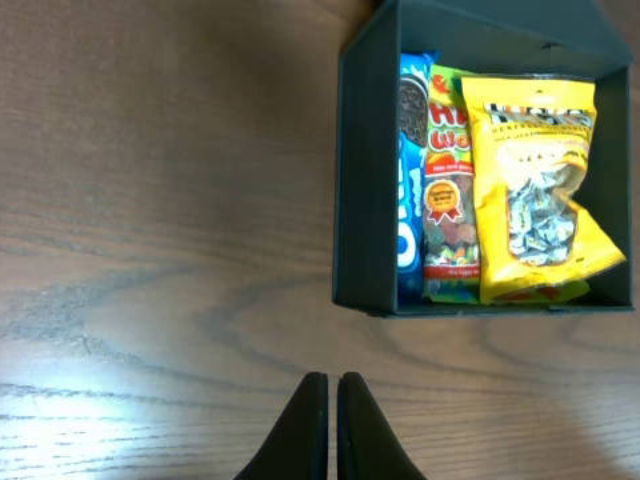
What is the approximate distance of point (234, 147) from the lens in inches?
11.30

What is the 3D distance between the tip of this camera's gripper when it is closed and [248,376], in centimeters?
20.2

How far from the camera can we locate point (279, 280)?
293 mm

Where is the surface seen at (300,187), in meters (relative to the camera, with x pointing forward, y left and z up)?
(0.301, 0.013, 0.036)

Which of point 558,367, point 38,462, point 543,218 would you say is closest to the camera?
point 38,462

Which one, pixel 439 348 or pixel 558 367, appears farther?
pixel 558 367

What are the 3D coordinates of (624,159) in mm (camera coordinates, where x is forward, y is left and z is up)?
(307, -222, 59)

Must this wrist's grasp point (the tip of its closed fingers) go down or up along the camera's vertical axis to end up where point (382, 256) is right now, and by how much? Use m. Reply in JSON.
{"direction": "up", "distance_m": 0.024}

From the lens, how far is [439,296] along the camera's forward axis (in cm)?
29.7

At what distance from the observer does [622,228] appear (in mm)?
306

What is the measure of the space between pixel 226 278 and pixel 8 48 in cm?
17.9

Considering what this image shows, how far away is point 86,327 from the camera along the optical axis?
253 mm

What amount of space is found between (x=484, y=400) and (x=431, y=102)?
0.781ft

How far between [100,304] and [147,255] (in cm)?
3.8

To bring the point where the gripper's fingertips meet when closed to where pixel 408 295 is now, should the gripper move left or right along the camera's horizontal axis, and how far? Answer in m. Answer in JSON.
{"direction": "right", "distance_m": 0.057}

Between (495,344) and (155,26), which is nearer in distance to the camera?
(155,26)

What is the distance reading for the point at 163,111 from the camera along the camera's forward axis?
0.896 ft

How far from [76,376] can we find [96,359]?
1.4 cm

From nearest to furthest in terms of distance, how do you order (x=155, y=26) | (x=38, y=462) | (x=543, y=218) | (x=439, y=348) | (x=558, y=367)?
(x=38, y=462) → (x=155, y=26) → (x=543, y=218) → (x=439, y=348) → (x=558, y=367)

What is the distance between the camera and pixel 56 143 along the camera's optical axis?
0.252m

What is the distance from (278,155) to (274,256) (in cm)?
6.9

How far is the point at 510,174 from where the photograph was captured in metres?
0.299

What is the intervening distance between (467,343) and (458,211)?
0.367 ft

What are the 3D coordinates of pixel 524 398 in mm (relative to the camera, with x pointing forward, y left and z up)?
(360, -173, -134)

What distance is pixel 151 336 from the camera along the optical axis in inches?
10.42

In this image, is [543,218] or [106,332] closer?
[106,332]

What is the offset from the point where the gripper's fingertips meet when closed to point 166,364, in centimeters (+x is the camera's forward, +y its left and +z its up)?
(17.2, 9.6, -4.3)
